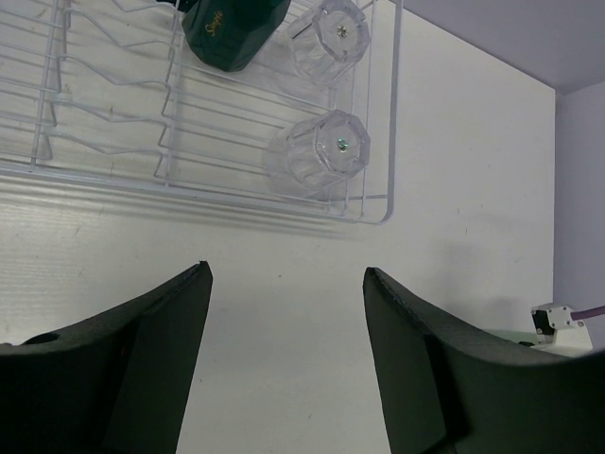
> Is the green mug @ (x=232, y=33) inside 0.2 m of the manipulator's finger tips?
No.
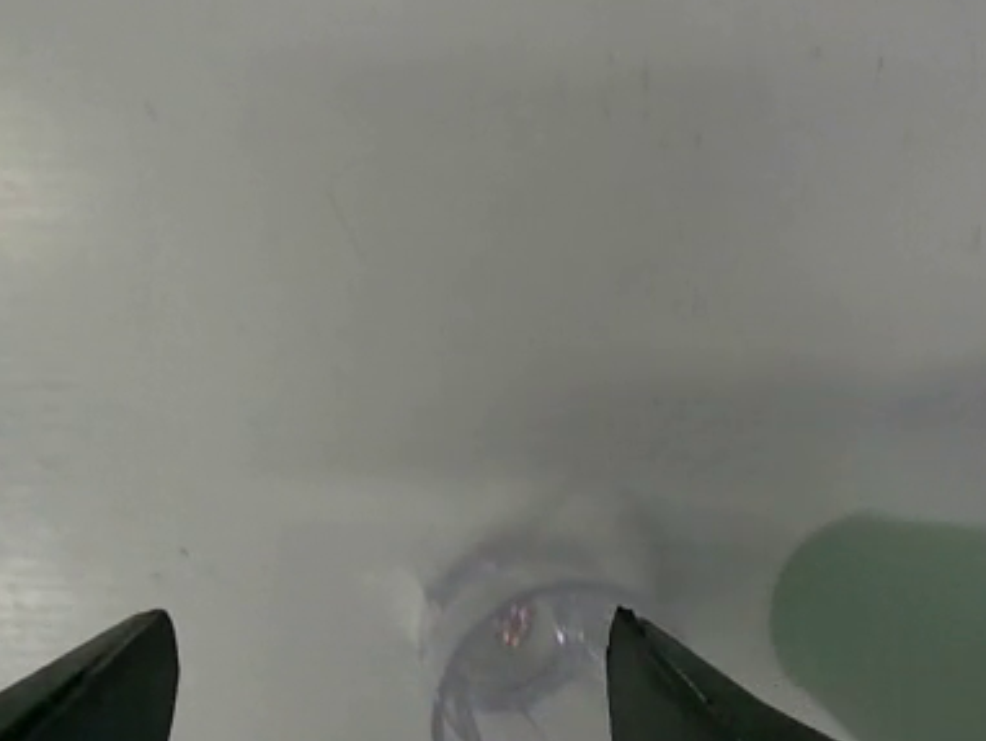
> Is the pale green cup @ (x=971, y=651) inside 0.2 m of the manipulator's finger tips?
Yes.
